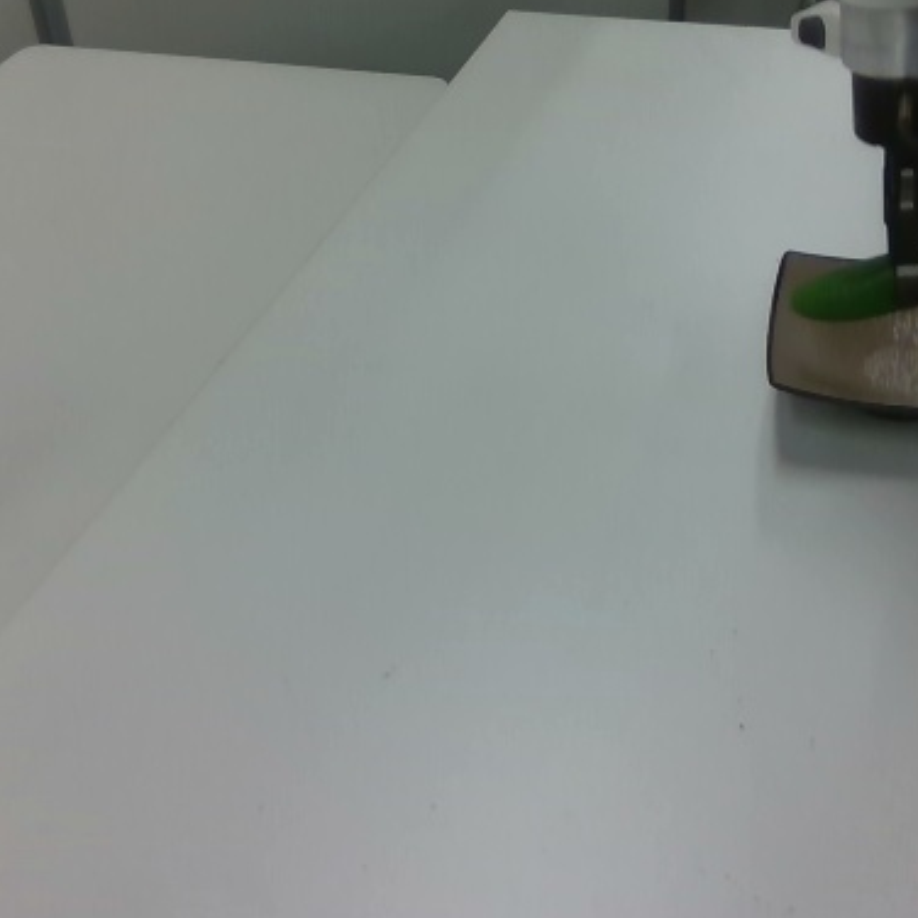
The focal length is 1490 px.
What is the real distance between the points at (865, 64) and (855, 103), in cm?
4.3
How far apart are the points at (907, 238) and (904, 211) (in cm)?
2.5
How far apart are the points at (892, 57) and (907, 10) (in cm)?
3.3
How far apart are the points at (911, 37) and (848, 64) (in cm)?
5.3
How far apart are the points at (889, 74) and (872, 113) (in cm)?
3.7
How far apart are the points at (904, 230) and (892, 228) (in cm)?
1.0
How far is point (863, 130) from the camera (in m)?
1.044
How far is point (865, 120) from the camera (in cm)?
103.8
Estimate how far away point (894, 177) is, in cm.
104.0
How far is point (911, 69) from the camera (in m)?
0.990
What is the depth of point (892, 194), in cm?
105.6
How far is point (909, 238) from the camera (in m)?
1.041
